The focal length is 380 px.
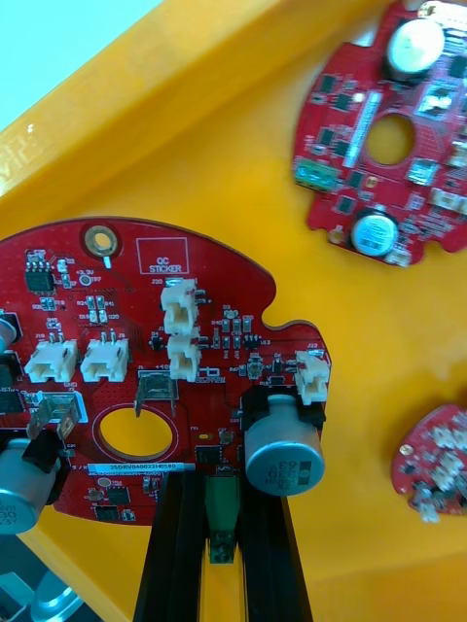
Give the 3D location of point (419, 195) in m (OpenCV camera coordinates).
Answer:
(0.078, -0.042, 0.152)

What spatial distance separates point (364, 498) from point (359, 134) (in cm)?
20.9

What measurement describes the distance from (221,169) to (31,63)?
0.305 ft

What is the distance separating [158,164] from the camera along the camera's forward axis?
0.564 ft

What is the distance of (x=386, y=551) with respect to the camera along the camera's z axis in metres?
0.251

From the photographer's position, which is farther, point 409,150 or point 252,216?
point 252,216

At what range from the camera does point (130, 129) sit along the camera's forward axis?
0.412ft

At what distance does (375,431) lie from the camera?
8.40 inches

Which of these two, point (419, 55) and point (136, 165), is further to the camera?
point (136, 165)

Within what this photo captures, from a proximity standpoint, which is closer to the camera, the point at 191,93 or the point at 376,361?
the point at 191,93

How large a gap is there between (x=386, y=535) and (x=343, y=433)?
3.54 inches

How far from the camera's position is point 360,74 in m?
0.144

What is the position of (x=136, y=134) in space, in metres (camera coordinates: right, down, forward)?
(-0.031, -0.060, 0.137)

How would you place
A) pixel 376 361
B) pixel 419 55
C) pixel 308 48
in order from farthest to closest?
pixel 376 361, pixel 308 48, pixel 419 55

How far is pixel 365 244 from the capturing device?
0.148 meters

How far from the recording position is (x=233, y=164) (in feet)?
0.550

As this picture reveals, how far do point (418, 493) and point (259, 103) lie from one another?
0.215 metres

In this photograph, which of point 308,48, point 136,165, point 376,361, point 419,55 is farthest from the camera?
point 376,361

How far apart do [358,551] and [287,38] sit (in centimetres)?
29.6

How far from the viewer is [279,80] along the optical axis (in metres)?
0.152

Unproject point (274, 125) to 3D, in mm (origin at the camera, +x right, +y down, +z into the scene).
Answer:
(21, -74, 159)

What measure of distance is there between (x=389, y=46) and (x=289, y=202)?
6.6 centimetres

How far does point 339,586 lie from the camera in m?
0.264
